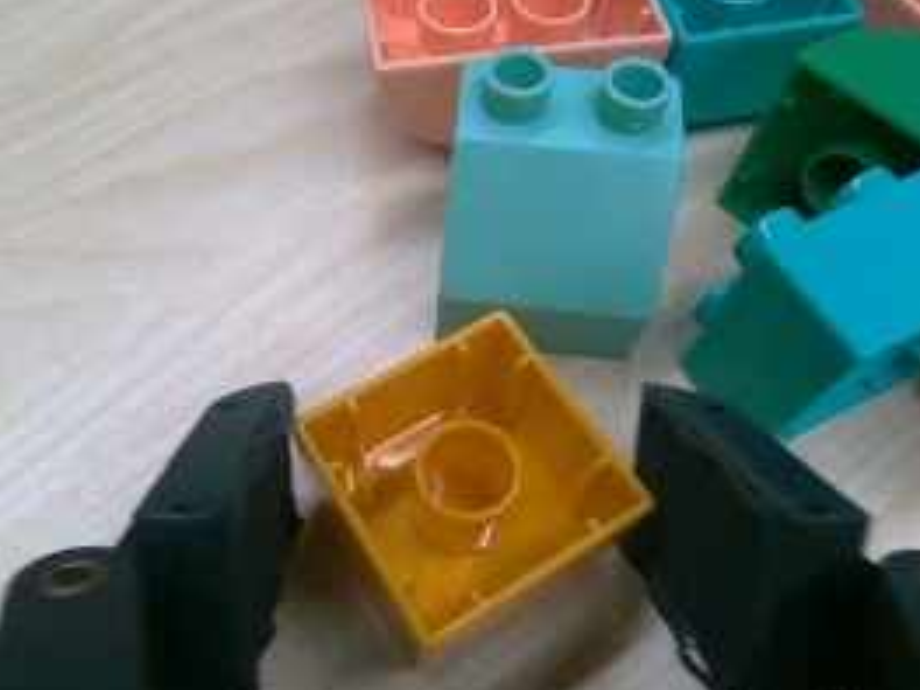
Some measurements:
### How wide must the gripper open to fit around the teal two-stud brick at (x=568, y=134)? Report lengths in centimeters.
I'd put it at 3.1cm.

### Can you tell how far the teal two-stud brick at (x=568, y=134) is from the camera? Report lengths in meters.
About 0.104m from the camera.

